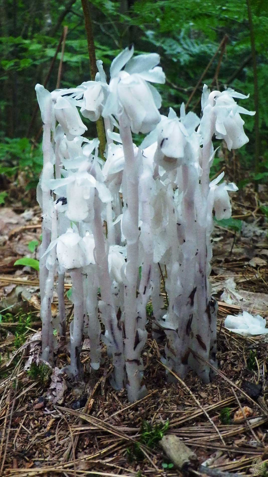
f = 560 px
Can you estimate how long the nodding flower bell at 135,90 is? 3 centimetres
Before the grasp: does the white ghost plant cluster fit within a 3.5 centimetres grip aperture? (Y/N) N
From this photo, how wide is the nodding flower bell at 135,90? 2 centimetres
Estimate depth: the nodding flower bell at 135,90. 18 centimetres
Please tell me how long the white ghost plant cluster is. 14 centimetres
